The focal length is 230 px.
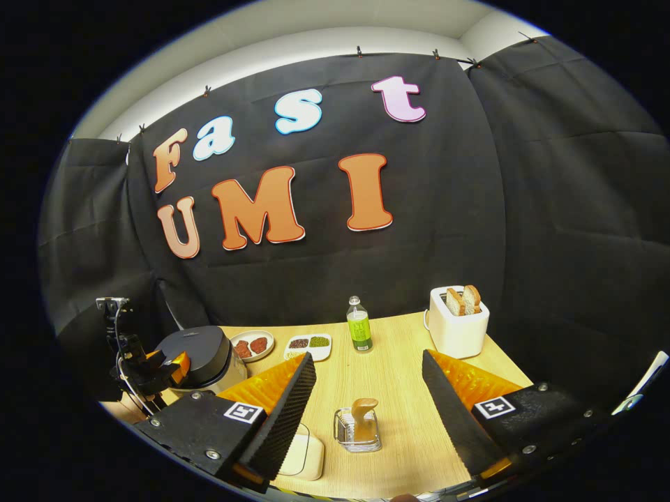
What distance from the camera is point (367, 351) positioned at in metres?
0.59

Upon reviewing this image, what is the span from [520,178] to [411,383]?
83.5cm

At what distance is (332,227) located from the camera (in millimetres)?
780

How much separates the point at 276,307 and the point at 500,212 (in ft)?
3.36

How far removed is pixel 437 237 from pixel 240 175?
0.80 meters

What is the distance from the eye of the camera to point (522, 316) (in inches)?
23.35

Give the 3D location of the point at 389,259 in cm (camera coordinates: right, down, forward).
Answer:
(19.6, 3.6, 78.5)

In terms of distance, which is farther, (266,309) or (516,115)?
(266,309)

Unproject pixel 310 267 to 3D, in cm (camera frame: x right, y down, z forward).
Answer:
(-9.1, 6.9, 82.5)

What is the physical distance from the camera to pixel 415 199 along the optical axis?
0.72 metres

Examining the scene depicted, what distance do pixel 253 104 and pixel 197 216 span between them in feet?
1.92

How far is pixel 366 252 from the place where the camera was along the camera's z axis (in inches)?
31.03

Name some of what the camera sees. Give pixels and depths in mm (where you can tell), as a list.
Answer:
- rice cooker (203, 358): 362 mm
- white square dish (302, 458)
- round plate (252, 344): 712 mm
- light wood-grain table (398, 362): 508 mm
- white toaster (458, 330): 414 mm
- rounded wooden spoon (359, 411): 233 mm

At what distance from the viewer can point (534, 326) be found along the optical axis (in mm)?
520

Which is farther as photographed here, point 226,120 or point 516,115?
point 226,120

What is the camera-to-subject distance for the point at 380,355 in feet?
1.84

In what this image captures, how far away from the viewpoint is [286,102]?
67.7 centimetres
